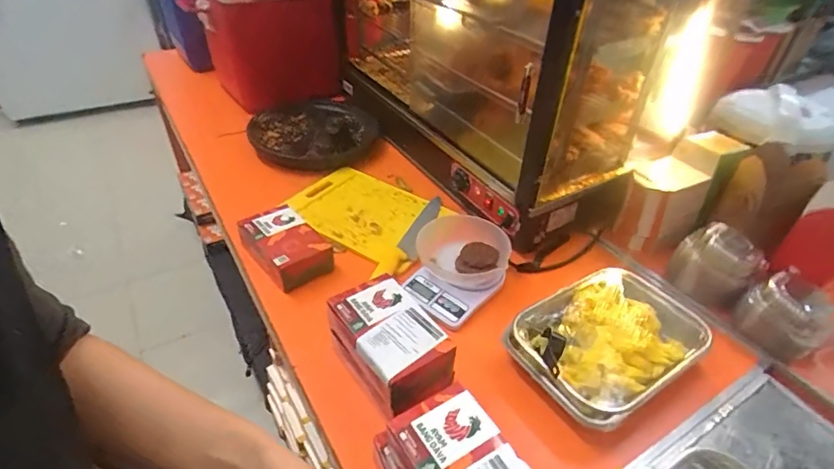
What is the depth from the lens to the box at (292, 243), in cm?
91.4
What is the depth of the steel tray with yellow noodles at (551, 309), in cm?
78.4
